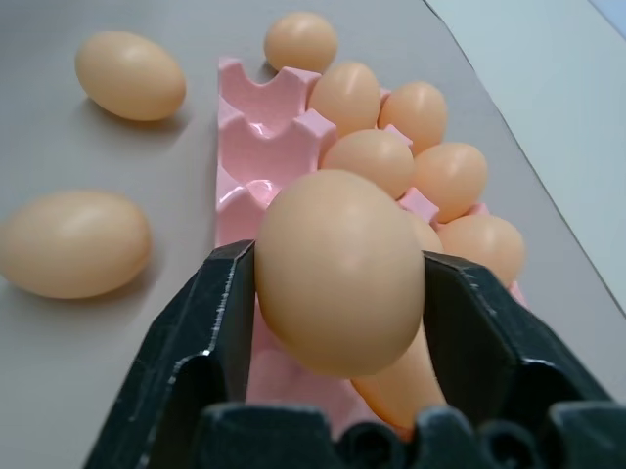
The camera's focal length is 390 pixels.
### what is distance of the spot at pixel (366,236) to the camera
Roughly 88 mm from the viewpoint.

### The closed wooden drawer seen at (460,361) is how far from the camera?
The camera can't see the closed wooden drawer from here.

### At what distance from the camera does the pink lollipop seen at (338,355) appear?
I don't see a pink lollipop.

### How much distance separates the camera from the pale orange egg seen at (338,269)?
The camera is 84 mm from the pale orange egg seen at (338,269).

